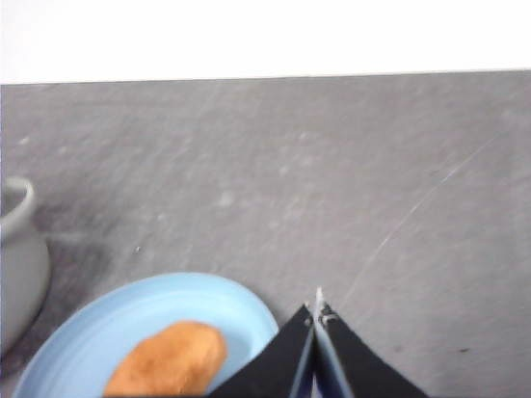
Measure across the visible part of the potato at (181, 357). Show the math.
True size ~ 7.1 cm
Endpoints: (122, 359), (226, 356)
Size in the image = sqrt((226 - 122)**2 + (359 - 356)**2) = 104 px
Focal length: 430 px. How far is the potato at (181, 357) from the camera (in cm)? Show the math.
Depth = focal length * true size / size in the image = 430 * 7.1 / 104 = 29.4 cm
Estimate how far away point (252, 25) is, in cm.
70.1
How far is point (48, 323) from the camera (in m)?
0.401
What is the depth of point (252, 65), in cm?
74.5
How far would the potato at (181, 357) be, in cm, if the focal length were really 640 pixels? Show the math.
Depth = focal length * true size / size in the image = 640 * 7.1 / 104 = 43.7 cm
